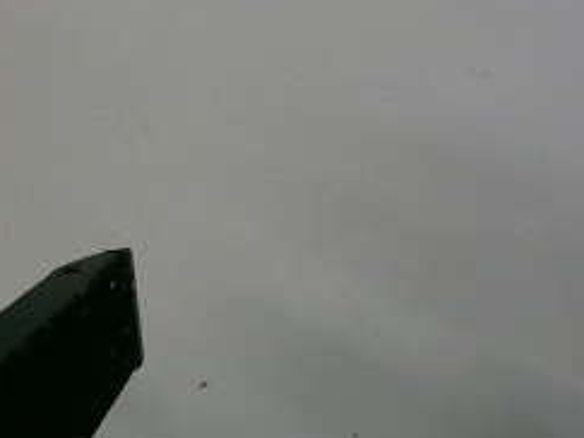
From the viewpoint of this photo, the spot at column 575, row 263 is 13 centimetres away.
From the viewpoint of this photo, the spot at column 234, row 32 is 20 centimetres away.
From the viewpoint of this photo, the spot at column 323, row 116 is 17 centimetres away.
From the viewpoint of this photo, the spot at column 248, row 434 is 12 centimetres away.
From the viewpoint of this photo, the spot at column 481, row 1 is 20 centimetres away.
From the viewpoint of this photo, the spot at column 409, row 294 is 13 centimetres away.
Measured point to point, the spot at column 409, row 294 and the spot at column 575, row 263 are 5 centimetres apart.
